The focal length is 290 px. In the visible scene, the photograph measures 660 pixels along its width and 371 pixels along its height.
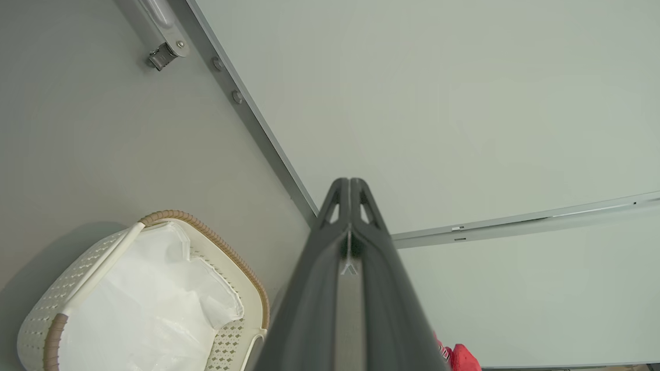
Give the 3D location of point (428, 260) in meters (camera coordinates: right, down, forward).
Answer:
(0.327, 0.247, 0.943)

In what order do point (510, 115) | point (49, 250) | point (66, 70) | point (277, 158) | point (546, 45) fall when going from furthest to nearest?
point (277, 158)
point (510, 115)
point (546, 45)
point (66, 70)
point (49, 250)

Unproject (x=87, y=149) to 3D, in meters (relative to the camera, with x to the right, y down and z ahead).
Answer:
(-0.376, -0.055, 0.438)

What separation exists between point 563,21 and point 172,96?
2.533ft

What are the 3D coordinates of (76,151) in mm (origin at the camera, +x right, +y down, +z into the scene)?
(-382, -52, 424)

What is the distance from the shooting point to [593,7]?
44.3 centimetres

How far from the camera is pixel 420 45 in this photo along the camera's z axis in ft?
1.838

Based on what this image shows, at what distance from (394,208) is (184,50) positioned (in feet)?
2.131

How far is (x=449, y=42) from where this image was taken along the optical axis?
1.782 ft

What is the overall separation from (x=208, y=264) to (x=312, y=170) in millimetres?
409

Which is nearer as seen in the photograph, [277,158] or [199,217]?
[199,217]

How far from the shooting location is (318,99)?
68.1 centimetres

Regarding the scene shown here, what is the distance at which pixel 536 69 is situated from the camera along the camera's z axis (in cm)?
53.0

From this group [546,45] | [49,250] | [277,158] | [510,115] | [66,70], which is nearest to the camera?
[49,250]

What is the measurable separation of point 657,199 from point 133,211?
45.05 inches

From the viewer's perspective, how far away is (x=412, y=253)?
93.9cm

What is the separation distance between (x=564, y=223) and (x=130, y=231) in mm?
980

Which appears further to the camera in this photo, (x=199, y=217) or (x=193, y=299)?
(x=199, y=217)

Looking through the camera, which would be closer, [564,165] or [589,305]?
[564,165]

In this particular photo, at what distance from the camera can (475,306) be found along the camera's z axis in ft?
3.380

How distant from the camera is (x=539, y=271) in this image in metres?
0.869

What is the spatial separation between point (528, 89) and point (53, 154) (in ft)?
2.742

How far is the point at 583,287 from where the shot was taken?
34.11 inches
